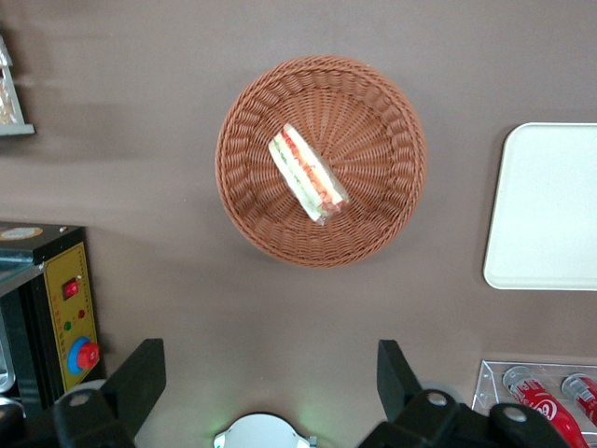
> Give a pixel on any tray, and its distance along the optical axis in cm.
column 550, row 205, 56.2 cm
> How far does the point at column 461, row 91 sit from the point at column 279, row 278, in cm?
40.1
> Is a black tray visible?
No
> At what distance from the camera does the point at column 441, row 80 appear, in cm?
51.5
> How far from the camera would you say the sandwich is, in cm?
46.7
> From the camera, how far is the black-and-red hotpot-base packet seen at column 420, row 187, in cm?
Black-and-red hotpot-base packet not found
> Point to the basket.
column 382, row 111
